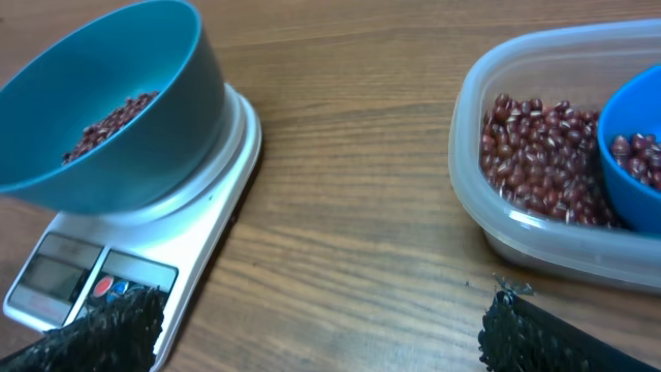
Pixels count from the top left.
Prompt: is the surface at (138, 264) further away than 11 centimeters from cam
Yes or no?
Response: yes

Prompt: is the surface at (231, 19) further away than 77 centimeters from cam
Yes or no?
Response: no

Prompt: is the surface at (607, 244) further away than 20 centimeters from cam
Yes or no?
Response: no

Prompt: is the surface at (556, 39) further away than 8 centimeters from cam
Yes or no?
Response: yes

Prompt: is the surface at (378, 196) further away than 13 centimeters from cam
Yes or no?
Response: yes

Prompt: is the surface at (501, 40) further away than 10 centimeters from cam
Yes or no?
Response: yes

